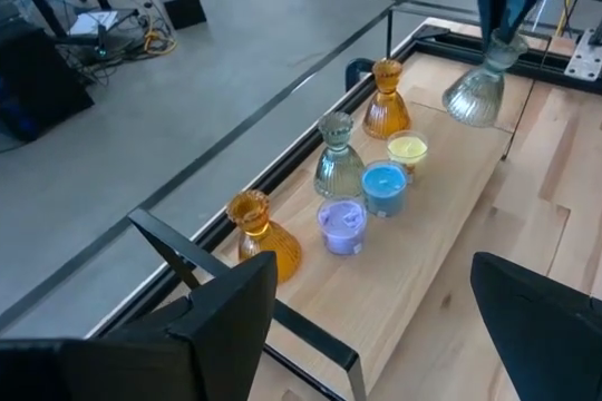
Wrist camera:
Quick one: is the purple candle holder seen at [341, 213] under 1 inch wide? No
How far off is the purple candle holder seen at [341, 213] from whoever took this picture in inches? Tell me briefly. 15.0 inches.
